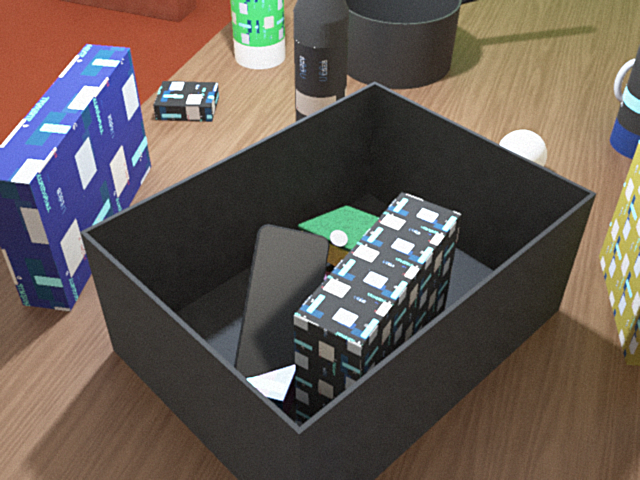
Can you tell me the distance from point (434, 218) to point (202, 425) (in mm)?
292

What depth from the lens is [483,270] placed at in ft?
2.91

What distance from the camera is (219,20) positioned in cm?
278.8

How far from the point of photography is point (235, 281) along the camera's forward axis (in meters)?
0.87

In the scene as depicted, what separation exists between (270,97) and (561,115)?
0.46 m

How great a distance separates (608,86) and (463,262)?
521 millimetres

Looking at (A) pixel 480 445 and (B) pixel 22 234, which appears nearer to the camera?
(A) pixel 480 445

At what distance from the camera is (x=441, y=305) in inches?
30.66

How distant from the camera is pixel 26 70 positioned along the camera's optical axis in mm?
2499

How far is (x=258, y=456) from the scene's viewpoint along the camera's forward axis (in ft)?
2.00

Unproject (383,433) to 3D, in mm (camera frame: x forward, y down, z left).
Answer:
(642, 168, -55)

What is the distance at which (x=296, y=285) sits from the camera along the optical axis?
747 millimetres

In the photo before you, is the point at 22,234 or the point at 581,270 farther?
the point at 581,270

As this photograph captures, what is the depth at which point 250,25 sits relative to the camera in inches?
47.44

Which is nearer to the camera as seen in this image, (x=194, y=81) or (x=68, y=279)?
(x=68, y=279)

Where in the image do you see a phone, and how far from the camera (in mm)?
(278, 297), 740 mm

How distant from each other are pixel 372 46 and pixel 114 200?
48.9 cm

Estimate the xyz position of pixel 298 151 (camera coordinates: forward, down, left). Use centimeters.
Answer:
(84.8, -10.2, 2.5)
